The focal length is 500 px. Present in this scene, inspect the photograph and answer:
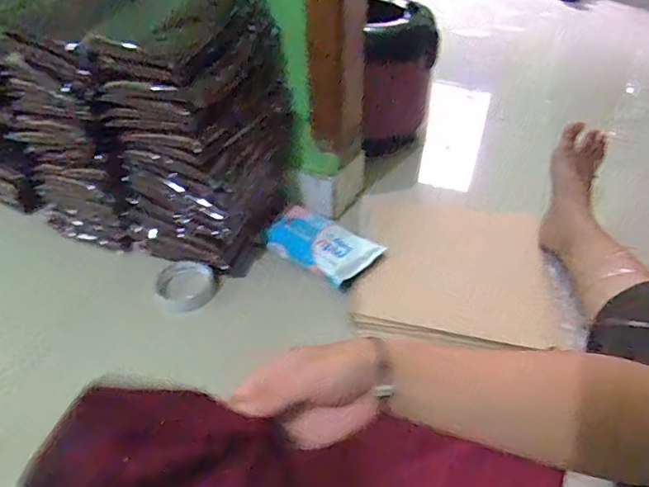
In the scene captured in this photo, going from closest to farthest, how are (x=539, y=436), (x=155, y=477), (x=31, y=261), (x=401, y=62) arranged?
1. (x=155, y=477)
2. (x=539, y=436)
3. (x=401, y=62)
4. (x=31, y=261)

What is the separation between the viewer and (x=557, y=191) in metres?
0.848

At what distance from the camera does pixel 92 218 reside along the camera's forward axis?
786 millimetres

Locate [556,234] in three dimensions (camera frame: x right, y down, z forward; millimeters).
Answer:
(332, -14, 709)

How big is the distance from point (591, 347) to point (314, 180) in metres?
0.469

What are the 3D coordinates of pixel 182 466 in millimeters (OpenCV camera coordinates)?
(-81, 128, 283)

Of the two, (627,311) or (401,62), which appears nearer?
(627,311)

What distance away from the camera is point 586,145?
0.732 m

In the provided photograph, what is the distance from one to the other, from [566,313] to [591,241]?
10.7 cm

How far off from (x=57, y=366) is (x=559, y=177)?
198.4 centimetres

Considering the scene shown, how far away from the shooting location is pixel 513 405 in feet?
1.055

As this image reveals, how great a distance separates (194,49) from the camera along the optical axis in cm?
64.2

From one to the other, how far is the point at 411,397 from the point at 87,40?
0.586 meters

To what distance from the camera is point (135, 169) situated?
2.331 feet

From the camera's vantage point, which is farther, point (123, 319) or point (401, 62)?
point (123, 319)

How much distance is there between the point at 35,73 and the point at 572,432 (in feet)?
2.506

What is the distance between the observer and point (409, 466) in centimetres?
47.9

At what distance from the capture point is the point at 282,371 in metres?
0.327

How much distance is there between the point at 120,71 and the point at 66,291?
5.481ft

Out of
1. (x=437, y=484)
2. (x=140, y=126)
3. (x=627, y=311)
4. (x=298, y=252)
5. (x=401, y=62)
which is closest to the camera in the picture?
(x=437, y=484)

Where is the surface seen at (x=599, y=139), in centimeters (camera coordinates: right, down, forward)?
(40.4, -15.3, 73.0)

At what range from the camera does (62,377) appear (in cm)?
196.0

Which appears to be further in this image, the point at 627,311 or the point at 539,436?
the point at 627,311
